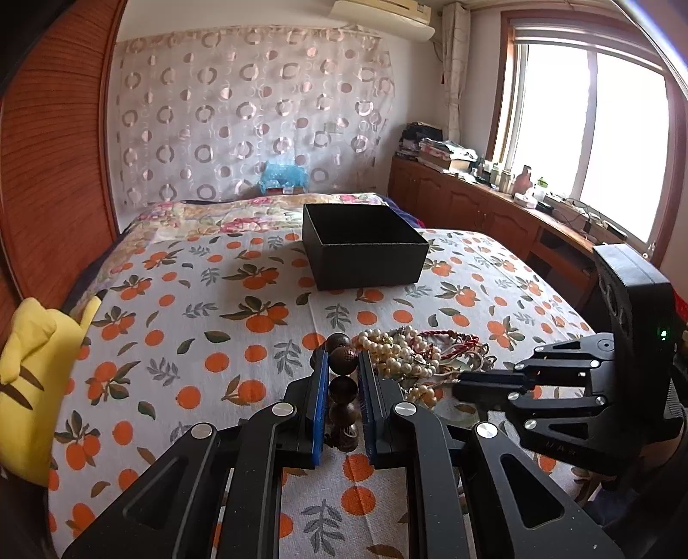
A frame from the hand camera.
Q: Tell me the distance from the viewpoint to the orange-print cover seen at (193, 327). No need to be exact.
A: approximately 22cm
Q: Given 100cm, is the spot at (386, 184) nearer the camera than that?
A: nope
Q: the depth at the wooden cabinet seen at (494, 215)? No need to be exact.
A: approximately 134cm
